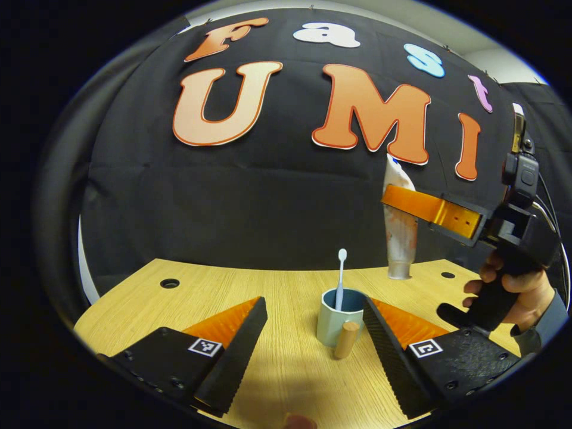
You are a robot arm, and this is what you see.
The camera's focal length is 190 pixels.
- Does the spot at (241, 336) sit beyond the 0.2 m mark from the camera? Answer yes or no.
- No.
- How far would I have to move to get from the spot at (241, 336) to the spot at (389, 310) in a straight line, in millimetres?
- 100 mm.
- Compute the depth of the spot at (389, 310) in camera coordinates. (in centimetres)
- 10.4 cm.
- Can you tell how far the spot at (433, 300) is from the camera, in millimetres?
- 339 mm.
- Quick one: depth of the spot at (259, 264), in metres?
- 0.563 m.
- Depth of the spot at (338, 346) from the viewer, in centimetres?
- 20.5 cm.
